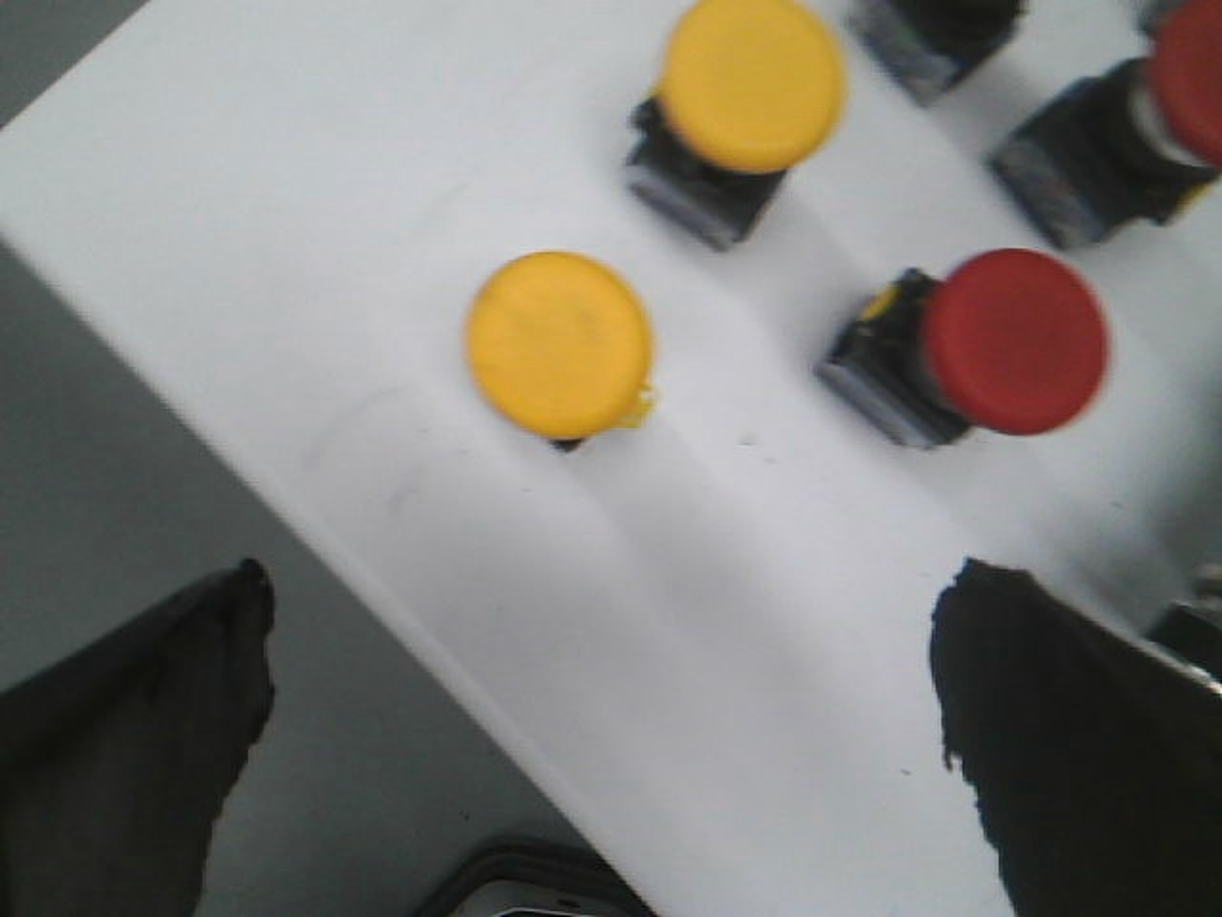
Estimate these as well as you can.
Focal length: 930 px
Operator: Counting the yellow button at x=558, y=329 and the red button at x=1012, y=329, how many lie further right in the image than the red button at x=1012, y=329: none or one?
Robot: None.
Operator: If the red button at x=1012, y=329 is pushed straight away from the yellow button at x=558, y=329, which way does the red button at x=1012, y=329 slide in the image, right or left?
Robot: Right.
